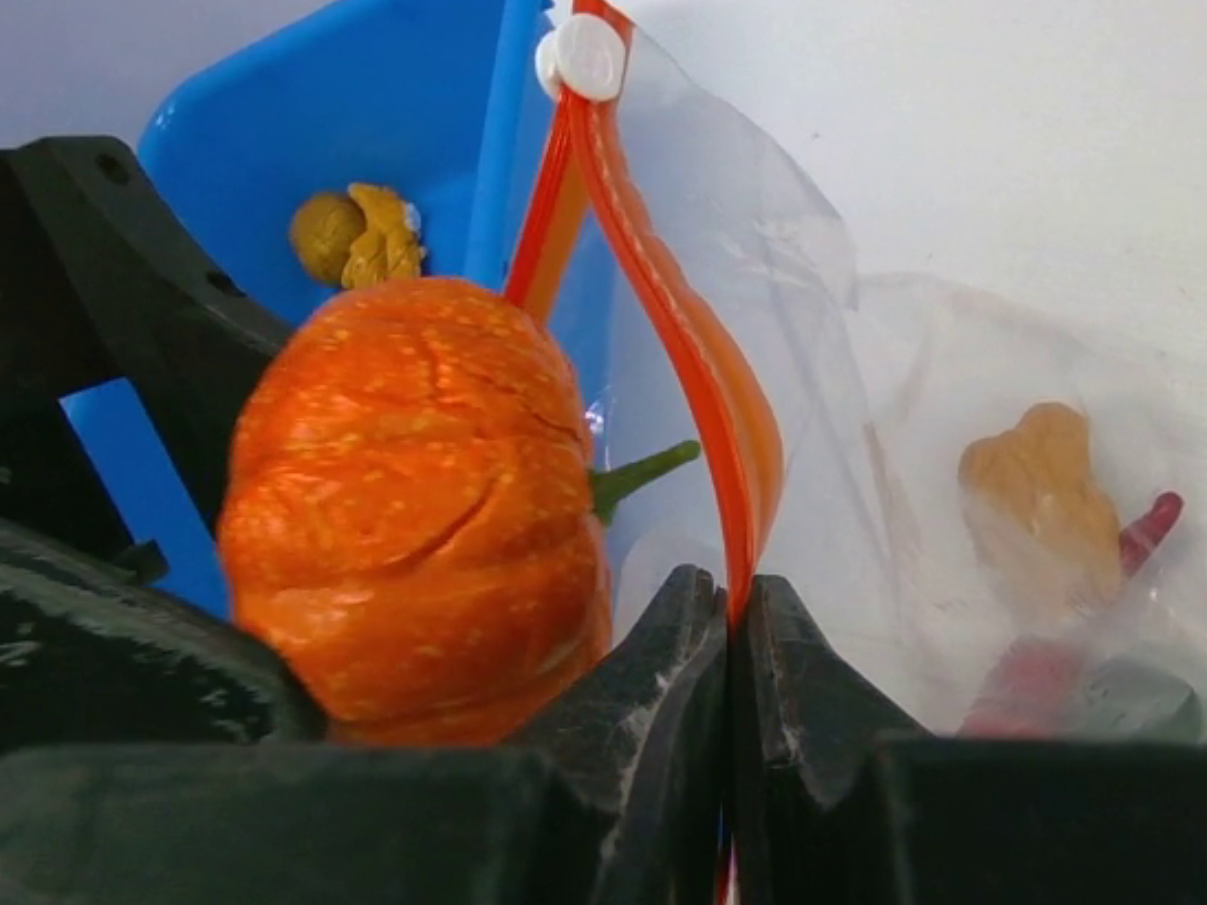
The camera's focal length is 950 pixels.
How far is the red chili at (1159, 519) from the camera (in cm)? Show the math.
Physical size ≈ 3.2 cm
Edges: (1121, 558), (1182, 497)
Size in pixels = sqrt((1182 - 1121)^2 + (558 - 497)^2) = 86 px
Distance from the camera = focal length * physical size / size in pixels = 950 * 3.2 / 86 = 35.3 cm
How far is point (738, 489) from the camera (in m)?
0.130
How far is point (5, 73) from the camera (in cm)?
54.0
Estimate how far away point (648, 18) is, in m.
0.580
